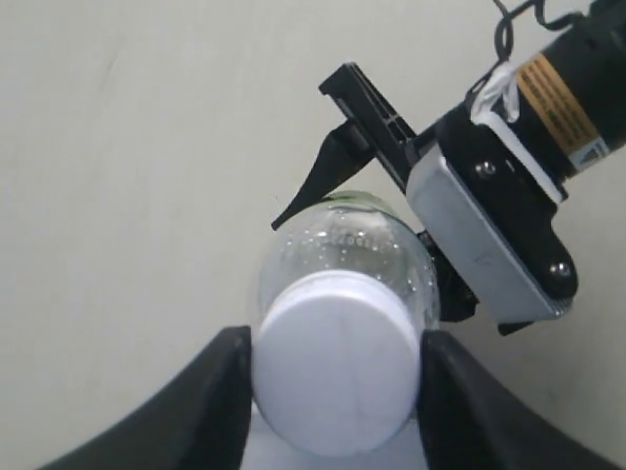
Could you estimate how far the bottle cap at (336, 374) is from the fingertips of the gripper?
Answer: 0.8 in
